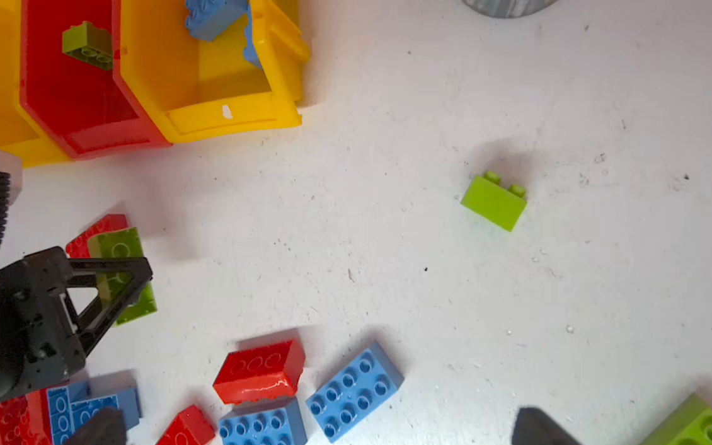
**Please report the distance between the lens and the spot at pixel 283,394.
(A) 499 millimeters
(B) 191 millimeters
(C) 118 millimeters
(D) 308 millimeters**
D

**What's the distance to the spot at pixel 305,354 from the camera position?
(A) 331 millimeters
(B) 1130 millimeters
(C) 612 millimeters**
A

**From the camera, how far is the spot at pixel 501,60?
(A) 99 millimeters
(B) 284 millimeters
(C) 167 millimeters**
B

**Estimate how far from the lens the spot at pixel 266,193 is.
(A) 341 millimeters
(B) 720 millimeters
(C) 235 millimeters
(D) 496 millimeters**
A

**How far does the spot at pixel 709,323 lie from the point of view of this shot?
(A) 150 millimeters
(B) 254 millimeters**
B

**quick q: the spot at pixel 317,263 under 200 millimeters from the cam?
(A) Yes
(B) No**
B

